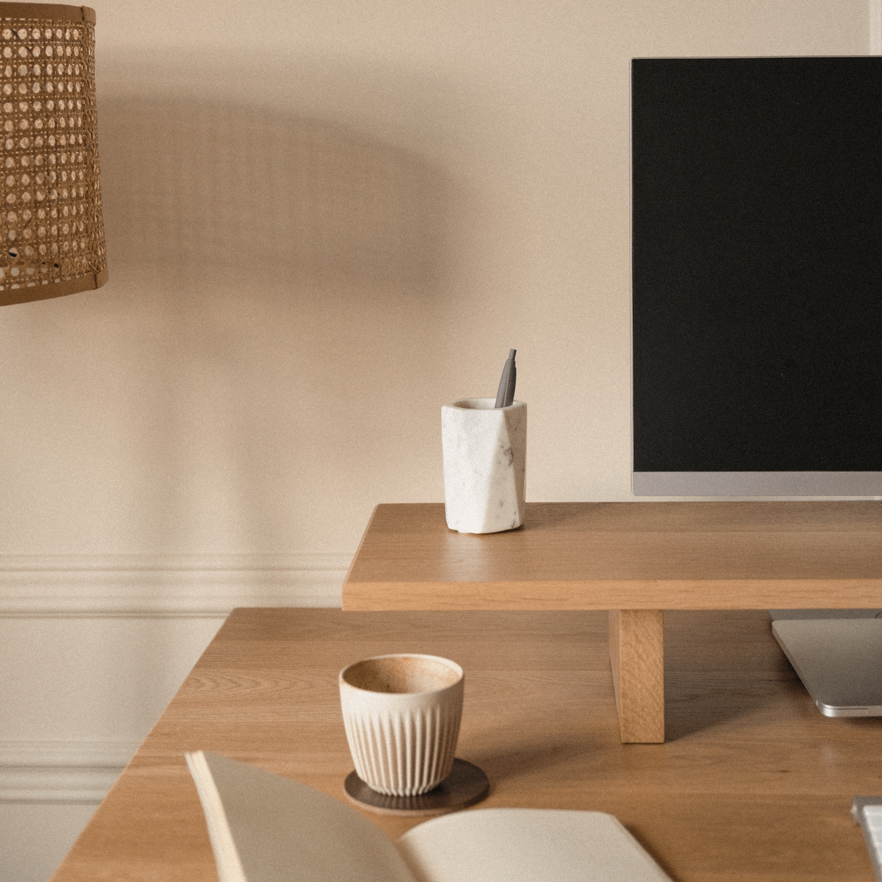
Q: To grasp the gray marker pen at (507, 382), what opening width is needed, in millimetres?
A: That'd be about 11 millimetres.
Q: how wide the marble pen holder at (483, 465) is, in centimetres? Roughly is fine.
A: I'd say 6 centimetres.
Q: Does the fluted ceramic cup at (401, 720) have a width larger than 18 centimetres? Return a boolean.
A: False
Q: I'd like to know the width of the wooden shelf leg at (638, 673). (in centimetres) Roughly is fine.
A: Around 4 centimetres across.
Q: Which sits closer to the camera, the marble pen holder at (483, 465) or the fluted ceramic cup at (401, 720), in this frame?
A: The fluted ceramic cup.
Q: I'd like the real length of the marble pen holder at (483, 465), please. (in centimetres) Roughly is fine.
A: Estimated 10 centimetres.
